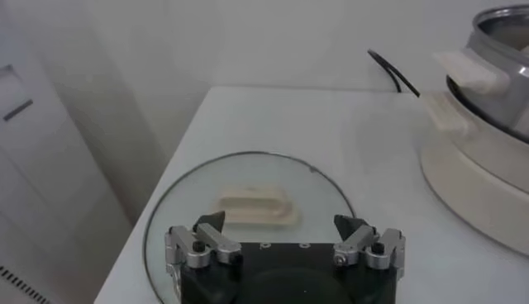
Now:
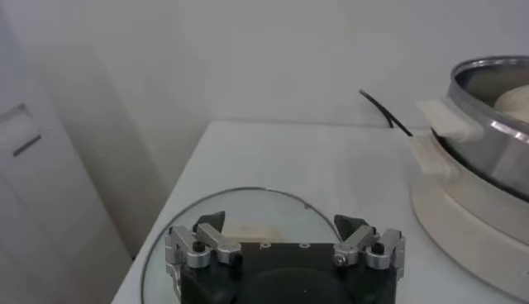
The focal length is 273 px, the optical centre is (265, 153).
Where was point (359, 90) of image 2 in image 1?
[368, 50]
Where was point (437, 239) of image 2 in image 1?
[448, 201]
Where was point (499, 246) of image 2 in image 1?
[516, 204]
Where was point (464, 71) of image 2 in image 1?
[487, 20]
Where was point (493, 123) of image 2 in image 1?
[521, 70]
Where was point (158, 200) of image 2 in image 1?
[158, 171]
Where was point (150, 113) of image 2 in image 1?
[146, 79]
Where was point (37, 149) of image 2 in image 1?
[29, 114]
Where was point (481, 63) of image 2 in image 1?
[506, 12]
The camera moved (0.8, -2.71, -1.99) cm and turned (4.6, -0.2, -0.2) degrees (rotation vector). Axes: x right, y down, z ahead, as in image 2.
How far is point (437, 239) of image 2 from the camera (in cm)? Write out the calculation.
Same point in image 1: (448, 201)
Lens distortion: small
Corrected for the turn = (448, 201) rotated by (-4.6, 0.2, 0.2) degrees = (452, 225)
Parallax in x = 452 - 437 = 15 px
Pixels from centre = 452 - 265 = 187 px
Depth = (focal length * move right - pixels from centre * move ahead) / parallax = (273 * 0.8 - 187 * (-1.99)) / 15 = (218.4 - (-372.13)) / 15 = 590.53 / 15 = 39.4 cm
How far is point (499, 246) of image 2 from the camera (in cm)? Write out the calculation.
Same point in image 1: (516, 204)
Lens distortion: small
Corrected for the turn = (516, 204) rotated by (-4.6, 0.2, 0.2) degrees = (522, 228)
Parallax in x = 522 - 499 = 23 px
Pixels from centre = 522 - 265 = 257 px
Depth = (focal length * move right - pixels from centre * move ahead) / parallax = (273 * 0.8 - 257 * (-1.99)) / 23 = (218.4 - (-511.43)) / 23 = 729.83 / 23 = 31.7 cm
